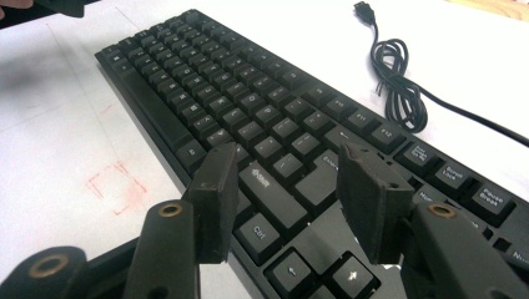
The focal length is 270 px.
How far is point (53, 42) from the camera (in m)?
0.343
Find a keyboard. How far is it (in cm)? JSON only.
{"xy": [213, 92], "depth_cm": 21.1}
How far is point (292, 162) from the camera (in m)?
0.160
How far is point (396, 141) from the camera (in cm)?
16.2
